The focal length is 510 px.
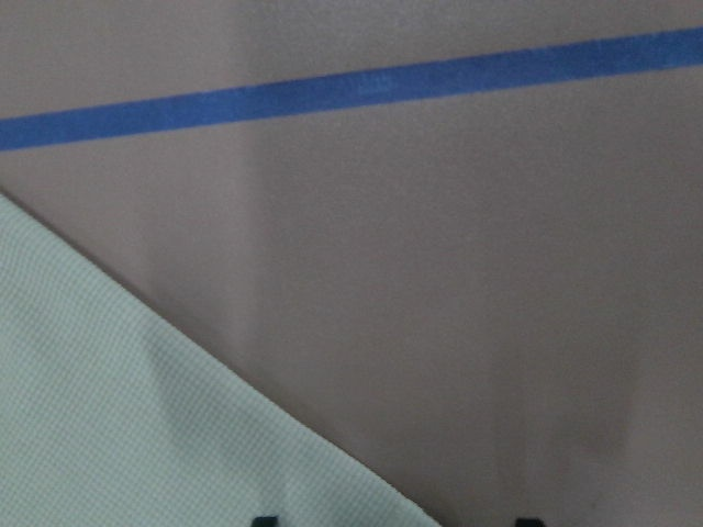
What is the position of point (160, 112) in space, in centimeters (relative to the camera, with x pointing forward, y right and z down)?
(15.5, -5.9, -4.6)

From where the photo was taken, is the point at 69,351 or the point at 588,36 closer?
the point at 588,36

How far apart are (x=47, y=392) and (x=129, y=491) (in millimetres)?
42

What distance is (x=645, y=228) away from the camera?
0.467 ft

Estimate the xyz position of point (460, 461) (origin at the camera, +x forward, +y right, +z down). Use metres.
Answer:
(0.154, 0.033, 0.061)

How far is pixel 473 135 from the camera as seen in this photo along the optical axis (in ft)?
0.478

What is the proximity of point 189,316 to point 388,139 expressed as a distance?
0.082 m

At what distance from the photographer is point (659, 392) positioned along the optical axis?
145 millimetres

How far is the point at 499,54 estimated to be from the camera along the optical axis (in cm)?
14.3

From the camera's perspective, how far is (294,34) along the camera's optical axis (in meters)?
0.149

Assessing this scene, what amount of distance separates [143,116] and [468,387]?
12.8 cm

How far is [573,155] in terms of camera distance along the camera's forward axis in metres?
0.143

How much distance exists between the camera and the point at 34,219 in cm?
16.3

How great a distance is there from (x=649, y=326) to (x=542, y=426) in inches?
1.65

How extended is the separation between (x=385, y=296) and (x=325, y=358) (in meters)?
0.027

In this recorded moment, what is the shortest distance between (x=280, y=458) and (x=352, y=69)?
11.9 cm

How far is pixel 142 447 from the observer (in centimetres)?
16.1

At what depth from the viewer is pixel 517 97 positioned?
0.143 m

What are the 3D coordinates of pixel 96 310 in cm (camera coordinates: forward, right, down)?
(16.1, -8.2, 1.5)

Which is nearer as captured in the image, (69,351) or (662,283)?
(662,283)
